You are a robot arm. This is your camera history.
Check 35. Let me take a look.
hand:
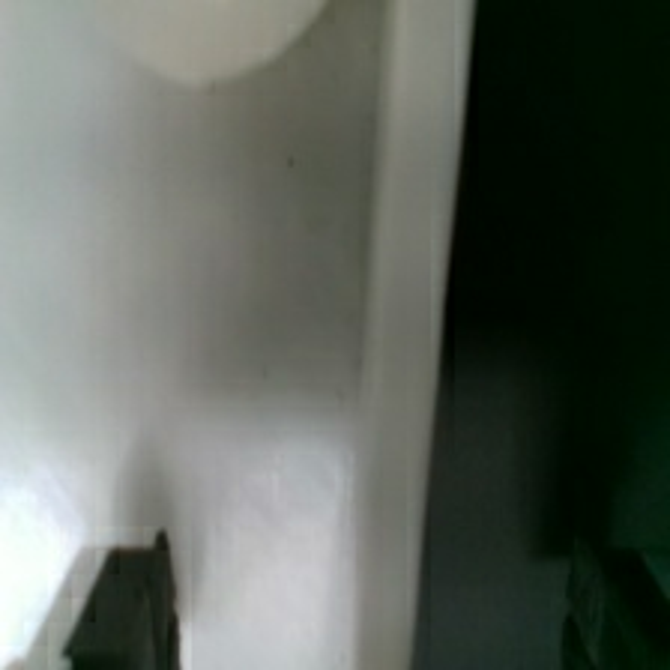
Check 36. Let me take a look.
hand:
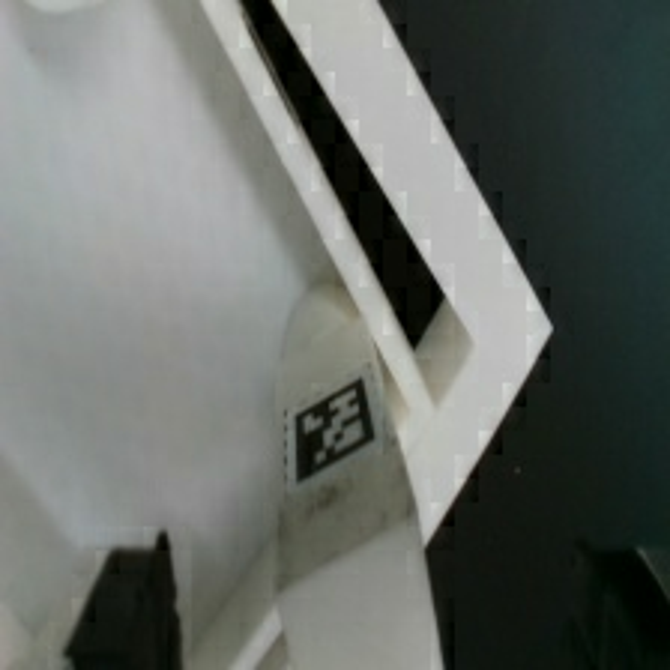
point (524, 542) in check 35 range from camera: 4 inches
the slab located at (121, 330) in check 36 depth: 7 inches
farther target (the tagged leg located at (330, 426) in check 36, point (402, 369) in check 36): point (402, 369) in check 36
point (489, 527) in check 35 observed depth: 4 inches
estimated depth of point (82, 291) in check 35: 4 inches
